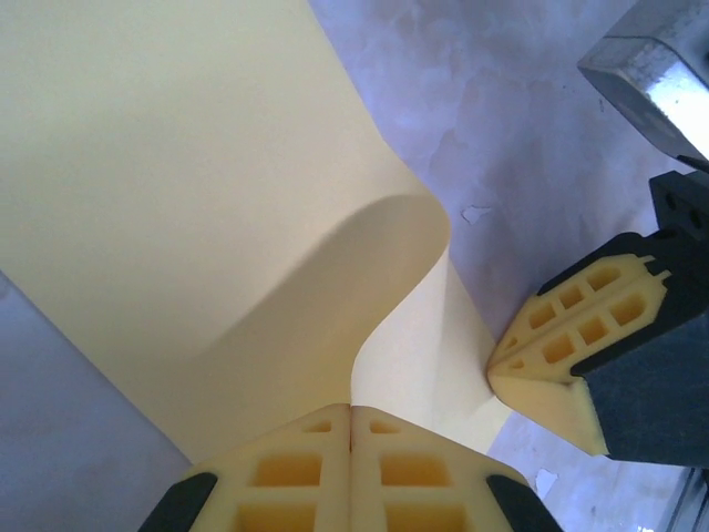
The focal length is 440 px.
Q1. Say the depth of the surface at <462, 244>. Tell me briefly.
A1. Roughly 154 mm.

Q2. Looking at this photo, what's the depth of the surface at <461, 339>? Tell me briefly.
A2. Roughly 152 mm from the viewpoint.

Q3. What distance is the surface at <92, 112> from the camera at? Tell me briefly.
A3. Somewhere near 91 mm.

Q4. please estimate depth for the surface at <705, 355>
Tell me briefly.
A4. Maybe 111 mm.

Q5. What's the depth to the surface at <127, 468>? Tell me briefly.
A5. Around 93 mm.

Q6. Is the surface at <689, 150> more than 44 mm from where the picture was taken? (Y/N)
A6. Y.

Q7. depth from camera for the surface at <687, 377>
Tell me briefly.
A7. About 115 mm from the camera.

